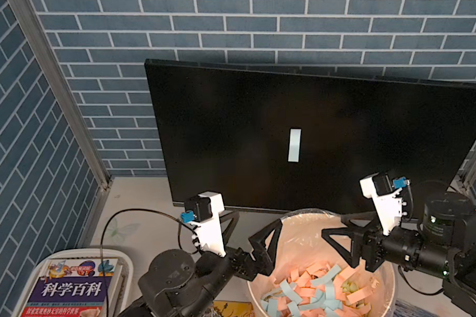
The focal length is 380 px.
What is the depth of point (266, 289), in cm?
84.6
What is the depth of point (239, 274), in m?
0.587
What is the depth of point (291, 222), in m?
0.751
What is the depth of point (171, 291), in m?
0.458
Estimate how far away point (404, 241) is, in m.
0.562
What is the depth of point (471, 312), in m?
0.482
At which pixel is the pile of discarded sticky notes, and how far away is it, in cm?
(319, 299), 80.4 cm
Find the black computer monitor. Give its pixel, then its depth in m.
(272, 139), 0.745 m
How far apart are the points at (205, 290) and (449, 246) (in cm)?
33.7
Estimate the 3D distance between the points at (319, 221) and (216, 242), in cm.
27.4
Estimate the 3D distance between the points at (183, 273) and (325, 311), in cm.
42.5
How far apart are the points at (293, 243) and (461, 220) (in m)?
0.385
